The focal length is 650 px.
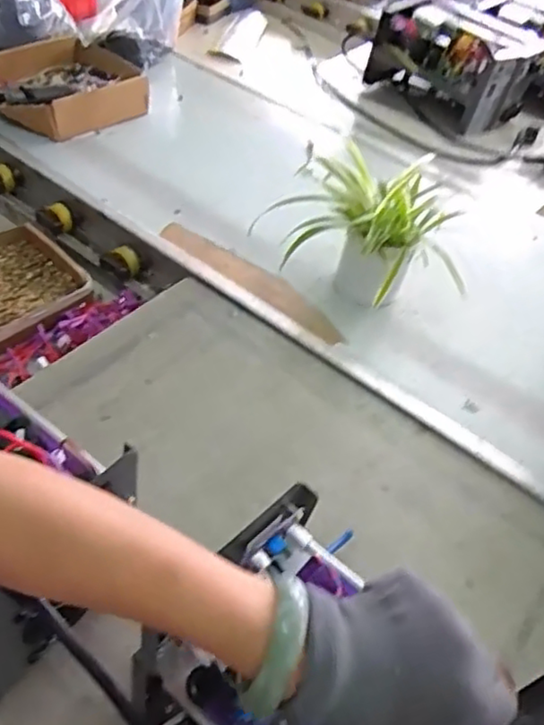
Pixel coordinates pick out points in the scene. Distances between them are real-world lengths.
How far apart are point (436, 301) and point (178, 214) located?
16.00 inches

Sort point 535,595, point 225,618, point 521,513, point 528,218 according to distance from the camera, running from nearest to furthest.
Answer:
point 225,618
point 535,595
point 521,513
point 528,218

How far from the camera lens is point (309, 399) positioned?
2.558 ft

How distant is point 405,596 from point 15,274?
2.528ft

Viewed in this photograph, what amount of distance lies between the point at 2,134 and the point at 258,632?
1065 mm

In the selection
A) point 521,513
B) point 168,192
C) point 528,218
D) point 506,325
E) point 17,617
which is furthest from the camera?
point 528,218

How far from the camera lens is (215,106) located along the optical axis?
1.315m

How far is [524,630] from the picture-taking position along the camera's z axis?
61.9 centimetres

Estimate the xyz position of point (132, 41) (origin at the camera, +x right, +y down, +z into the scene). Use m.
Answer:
(-0.294, -0.673, 1.335)

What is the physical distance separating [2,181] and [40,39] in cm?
35.3

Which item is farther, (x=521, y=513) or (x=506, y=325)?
(x=506, y=325)

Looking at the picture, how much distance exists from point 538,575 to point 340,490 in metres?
0.207

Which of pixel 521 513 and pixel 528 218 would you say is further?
pixel 528 218

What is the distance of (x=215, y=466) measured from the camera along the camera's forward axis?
0.703m

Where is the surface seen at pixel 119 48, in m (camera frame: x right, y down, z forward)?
(-0.322, -0.662, 1.341)

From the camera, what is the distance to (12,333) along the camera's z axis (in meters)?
0.835

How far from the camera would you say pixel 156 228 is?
97.6cm

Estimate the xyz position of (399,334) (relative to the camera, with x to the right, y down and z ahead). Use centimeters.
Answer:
(16.6, -3.7, 87.2)

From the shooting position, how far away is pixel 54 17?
1235 millimetres

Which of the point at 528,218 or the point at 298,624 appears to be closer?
the point at 298,624

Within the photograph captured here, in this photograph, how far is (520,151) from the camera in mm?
1297

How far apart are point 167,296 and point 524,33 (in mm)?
1010

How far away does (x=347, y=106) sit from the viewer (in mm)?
1383
